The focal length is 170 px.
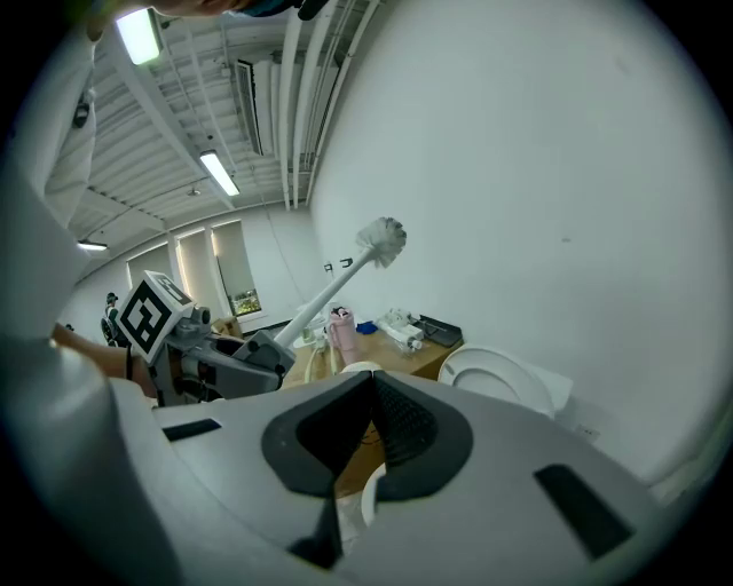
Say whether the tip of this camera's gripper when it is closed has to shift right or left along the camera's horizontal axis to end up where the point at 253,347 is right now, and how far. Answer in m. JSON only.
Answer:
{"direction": "left", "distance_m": 0.119}

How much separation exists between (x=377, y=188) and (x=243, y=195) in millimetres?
3396

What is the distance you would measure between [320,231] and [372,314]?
2136 millimetres

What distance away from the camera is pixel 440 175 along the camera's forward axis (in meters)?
0.586

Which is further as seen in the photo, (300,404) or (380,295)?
(380,295)

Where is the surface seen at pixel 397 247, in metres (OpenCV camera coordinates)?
(0.046, -0.064, 0.267)

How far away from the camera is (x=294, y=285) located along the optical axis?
3682 mm

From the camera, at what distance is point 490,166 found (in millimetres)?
400

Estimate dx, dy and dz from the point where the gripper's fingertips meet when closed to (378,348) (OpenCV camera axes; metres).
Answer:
(0.055, 0.250, 0.735)

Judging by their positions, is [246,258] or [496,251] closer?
[496,251]

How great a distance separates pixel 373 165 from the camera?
0.989 metres

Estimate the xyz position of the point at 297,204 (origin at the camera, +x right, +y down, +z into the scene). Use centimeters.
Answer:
(-158.5, -185.9, 343.3)

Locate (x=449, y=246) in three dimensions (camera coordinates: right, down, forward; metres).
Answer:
(0.328, -0.171, 0.658)

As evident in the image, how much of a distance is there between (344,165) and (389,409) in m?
1.798

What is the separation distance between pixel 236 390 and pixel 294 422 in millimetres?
150

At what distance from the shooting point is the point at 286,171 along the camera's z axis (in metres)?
2.096

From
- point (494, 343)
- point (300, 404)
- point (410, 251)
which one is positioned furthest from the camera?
point (410, 251)

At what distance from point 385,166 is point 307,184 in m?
2.774

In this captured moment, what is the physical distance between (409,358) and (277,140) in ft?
8.335

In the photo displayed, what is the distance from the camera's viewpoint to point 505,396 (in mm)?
306

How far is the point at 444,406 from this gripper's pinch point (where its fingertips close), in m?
0.061

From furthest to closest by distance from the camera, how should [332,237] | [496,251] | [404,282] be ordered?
[332,237] > [404,282] > [496,251]

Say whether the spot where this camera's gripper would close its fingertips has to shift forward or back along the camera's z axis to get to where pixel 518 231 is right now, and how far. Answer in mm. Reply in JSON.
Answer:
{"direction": "forward", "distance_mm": 290}

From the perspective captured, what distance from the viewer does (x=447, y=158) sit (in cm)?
52.7

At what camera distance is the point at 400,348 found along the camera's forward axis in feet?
2.593

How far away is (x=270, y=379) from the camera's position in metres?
0.149

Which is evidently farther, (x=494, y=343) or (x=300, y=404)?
(x=494, y=343)
